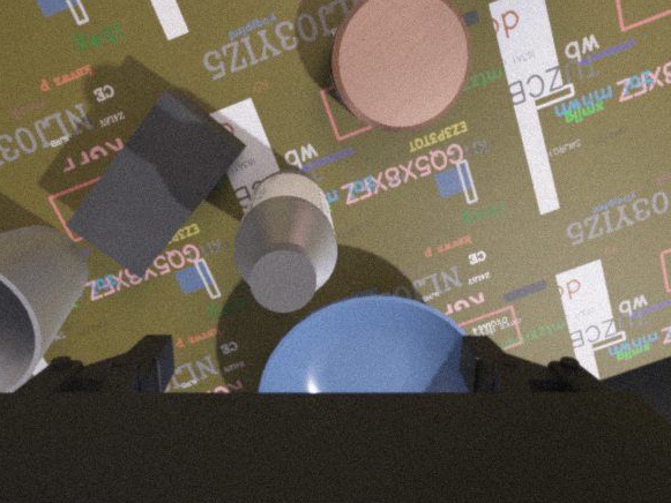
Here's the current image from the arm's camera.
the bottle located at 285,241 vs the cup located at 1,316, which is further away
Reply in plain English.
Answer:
Between the bottle located at 285,241 and the cup located at 1,316, the greater distance from the camera belongs to the cup.
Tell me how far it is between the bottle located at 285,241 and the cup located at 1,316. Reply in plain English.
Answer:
Straight-line distance, the bottle located at 285,241 to the cup located at 1,316: 23.3 centimeters.
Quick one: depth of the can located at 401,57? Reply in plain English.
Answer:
Along the camera's viewing axis, the can located at 401,57 is 31.6 centimeters out.
